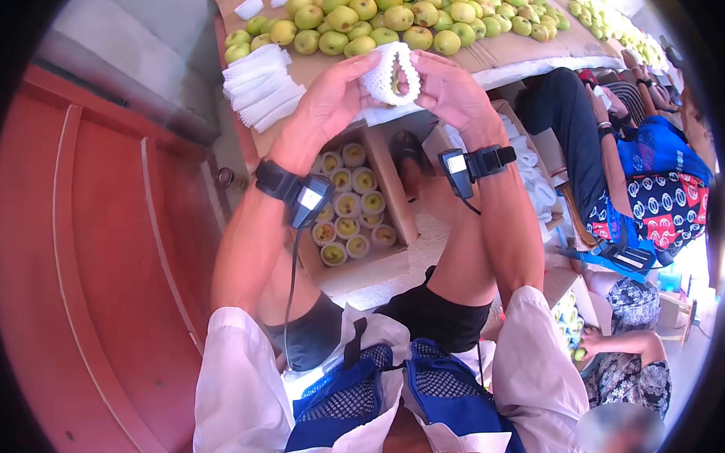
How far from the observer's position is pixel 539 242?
272mm

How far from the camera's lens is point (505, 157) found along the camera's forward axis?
26.7 centimetres

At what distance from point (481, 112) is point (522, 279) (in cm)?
22.6

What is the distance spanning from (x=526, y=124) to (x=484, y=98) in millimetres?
518

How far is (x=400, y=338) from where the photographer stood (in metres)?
0.445

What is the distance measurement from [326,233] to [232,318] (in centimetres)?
53.1

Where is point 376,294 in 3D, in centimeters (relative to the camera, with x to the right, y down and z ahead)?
(5.1, 23.3, 81.2)

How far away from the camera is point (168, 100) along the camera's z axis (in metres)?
0.543

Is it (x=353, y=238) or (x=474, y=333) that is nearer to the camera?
(x=474, y=333)

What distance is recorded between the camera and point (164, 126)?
59.0 centimetres

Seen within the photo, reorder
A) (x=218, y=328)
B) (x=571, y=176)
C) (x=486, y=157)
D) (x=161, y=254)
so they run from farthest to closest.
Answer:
(x=571, y=176) → (x=161, y=254) → (x=486, y=157) → (x=218, y=328)

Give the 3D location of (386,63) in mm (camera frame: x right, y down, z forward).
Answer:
(29, -191, 236)

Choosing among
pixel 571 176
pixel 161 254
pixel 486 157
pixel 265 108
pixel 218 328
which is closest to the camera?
pixel 218 328

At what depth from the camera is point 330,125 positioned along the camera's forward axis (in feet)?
0.925

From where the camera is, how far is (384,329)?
45.1cm

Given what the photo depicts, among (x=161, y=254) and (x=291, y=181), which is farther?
(x=161, y=254)

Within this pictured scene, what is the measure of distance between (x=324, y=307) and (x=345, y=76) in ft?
1.367

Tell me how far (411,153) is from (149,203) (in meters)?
0.820

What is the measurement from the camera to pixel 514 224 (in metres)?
0.275

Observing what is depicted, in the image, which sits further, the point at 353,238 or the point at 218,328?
the point at 353,238

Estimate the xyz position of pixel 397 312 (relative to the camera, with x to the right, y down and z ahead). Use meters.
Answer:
(0.075, 0.181, 0.487)

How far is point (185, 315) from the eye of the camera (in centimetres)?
43.9

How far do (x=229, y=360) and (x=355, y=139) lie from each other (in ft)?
2.290
